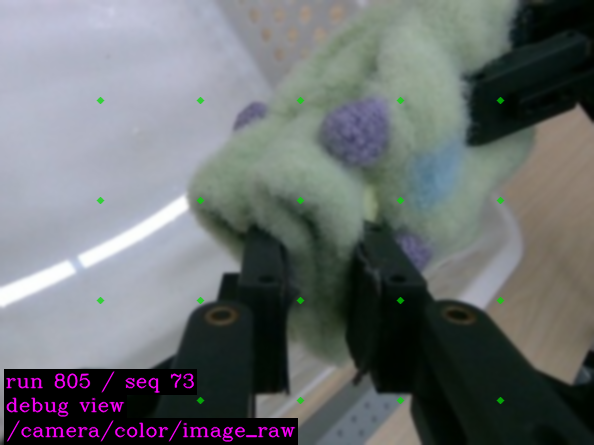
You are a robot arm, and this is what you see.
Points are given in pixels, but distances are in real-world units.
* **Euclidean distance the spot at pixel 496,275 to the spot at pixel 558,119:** 37.1 centimetres
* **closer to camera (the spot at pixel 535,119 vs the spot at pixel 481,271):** The spot at pixel 535,119
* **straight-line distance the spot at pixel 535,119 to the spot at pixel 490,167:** 1.9 centimetres
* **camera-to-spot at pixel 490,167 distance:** 13.3 centimetres
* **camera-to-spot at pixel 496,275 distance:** 16.9 centimetres
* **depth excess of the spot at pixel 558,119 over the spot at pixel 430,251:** 34.5 centimetres
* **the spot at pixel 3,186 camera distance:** 16.6 centimetres
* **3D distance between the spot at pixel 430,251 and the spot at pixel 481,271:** 7.7 centimetres
